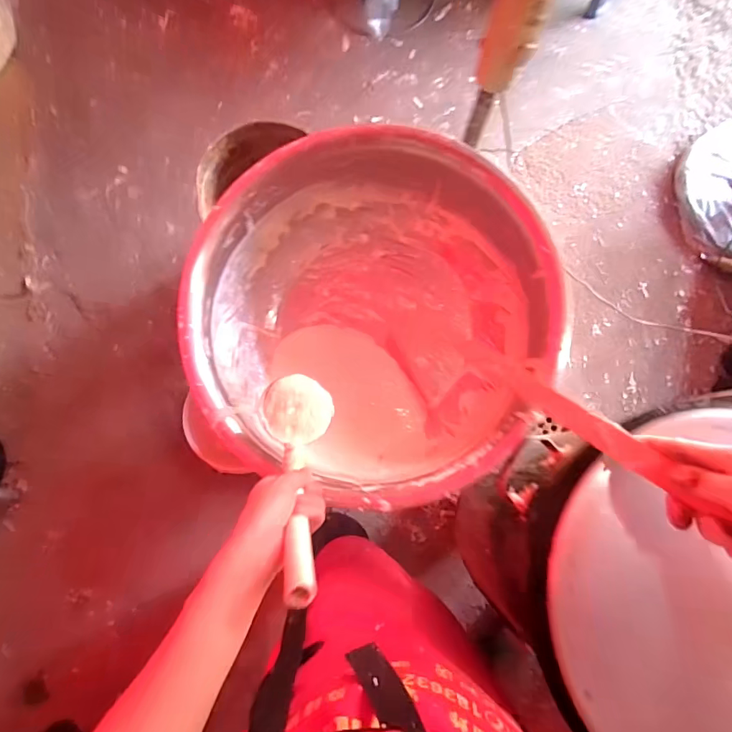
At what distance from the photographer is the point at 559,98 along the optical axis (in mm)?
1487

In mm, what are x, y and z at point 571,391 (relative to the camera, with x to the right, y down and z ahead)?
(600, 74, 1294)

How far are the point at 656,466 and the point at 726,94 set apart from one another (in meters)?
1.817

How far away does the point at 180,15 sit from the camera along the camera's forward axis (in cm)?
152.7

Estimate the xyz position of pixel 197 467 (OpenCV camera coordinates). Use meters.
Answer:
(-0.482, 0.288, 1.264)

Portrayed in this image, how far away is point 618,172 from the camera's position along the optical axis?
56.76 inches

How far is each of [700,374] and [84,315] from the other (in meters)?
1.854

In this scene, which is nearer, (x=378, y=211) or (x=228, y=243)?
(x=228, y=243)

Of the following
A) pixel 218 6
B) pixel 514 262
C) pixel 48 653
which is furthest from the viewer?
pixel 218 6

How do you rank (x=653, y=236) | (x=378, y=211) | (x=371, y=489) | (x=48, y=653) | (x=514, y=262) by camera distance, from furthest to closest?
(x=653, y=236), (x=48, y=653), (x=378, y=211), (x=514, y=262), (x=371, y=489)

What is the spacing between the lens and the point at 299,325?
775mm

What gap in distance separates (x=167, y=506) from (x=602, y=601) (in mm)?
1147

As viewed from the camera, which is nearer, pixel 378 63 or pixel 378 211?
pixel 378 211

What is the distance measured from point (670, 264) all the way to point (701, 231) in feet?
0.408

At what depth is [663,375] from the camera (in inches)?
51.33

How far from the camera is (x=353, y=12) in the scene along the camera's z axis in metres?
1.518

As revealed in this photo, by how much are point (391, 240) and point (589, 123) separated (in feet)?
3.702

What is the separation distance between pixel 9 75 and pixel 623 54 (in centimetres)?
206.2

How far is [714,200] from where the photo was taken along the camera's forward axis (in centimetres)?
135.5

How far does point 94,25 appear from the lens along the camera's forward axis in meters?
1.515

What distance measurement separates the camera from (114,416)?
128.5 centimetres

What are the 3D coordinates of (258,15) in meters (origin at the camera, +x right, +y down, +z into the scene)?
(-0.374, -1.220, 1.546)

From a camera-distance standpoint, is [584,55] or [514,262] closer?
[514,262]
